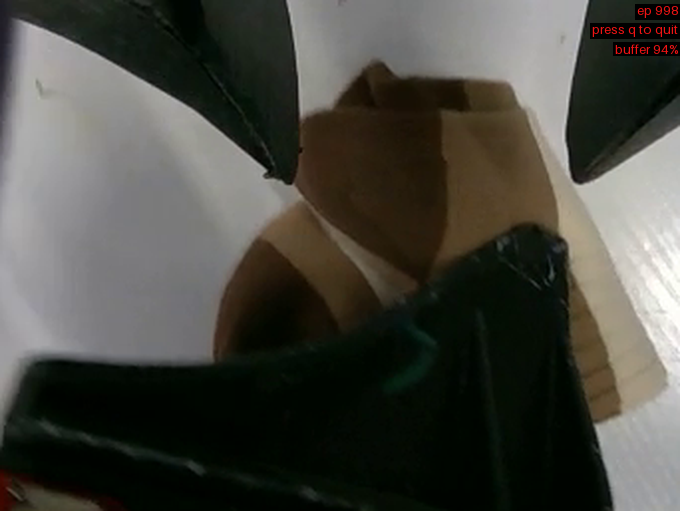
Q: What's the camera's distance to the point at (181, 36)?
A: 8.3 cm
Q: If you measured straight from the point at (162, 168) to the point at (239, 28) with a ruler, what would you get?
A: 14.8 cm
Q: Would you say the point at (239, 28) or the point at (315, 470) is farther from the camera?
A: the point at (315, 470)
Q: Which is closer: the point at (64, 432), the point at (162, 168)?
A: the point at (64, 432)
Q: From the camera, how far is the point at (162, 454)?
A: 10.7 cm
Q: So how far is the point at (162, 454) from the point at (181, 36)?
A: 5.5 cm
